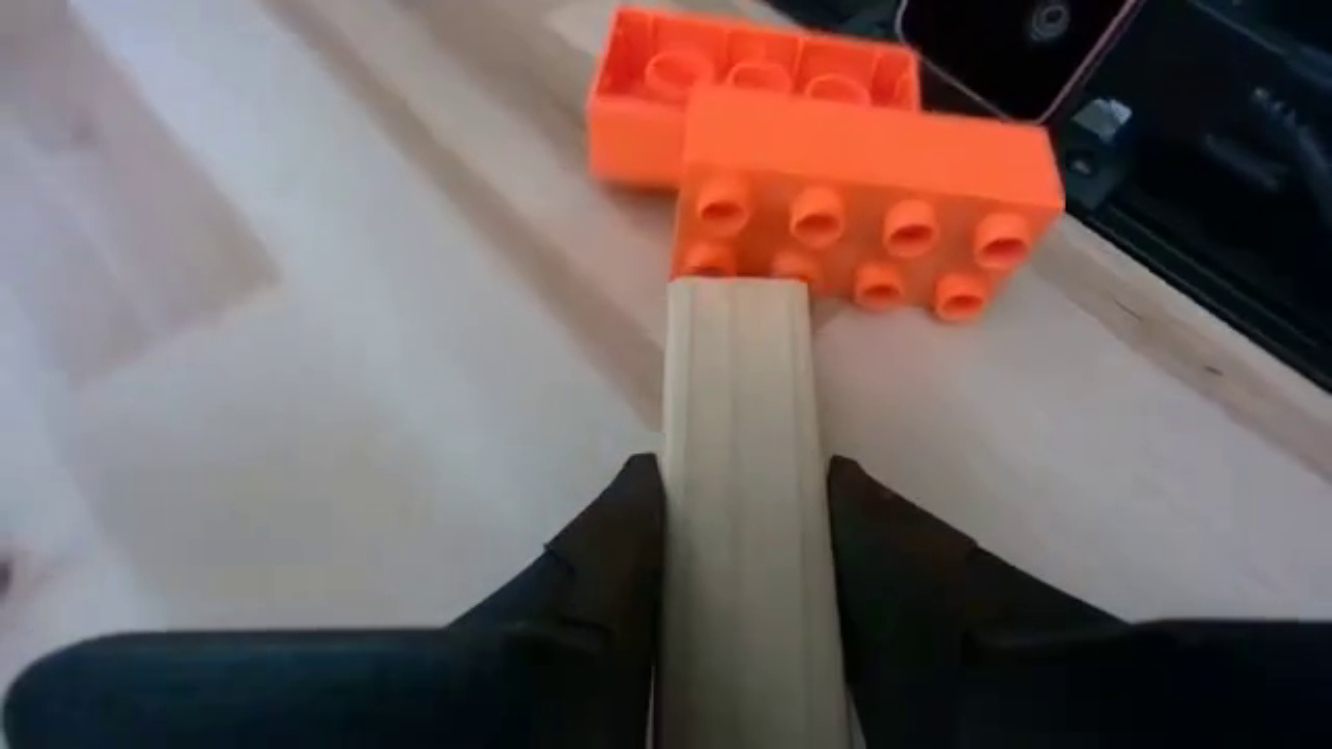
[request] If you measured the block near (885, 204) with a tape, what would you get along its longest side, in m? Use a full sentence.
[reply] At its longest, the block near (885, 204) measures roughly 0.059 m.
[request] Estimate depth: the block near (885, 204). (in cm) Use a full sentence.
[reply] The camera is separated from the block near (885, 204) by 10.5 cm.
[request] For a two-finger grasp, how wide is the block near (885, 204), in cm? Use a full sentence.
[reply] The block near (885, 204) is approximately 3.2 cm in width.
